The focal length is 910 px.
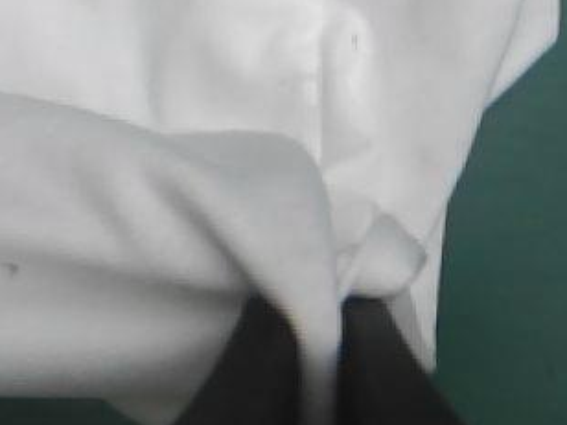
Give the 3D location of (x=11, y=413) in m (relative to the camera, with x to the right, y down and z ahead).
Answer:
(-0.072, 0.053, 0.251)

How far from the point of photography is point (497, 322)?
0.25m

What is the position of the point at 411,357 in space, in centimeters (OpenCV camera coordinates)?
(1.4, 1.6, 10.3)

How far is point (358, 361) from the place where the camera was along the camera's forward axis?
0.10 m

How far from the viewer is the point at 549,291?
0.814 ft

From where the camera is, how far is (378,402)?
93 mm

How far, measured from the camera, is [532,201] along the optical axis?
0.814 ft

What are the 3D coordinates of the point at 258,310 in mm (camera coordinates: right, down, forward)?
(-3, 12, 115)

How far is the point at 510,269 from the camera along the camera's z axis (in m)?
0.25

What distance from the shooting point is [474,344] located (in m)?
0.25

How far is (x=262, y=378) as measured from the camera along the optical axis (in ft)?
0.32

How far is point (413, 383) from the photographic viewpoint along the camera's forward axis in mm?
97
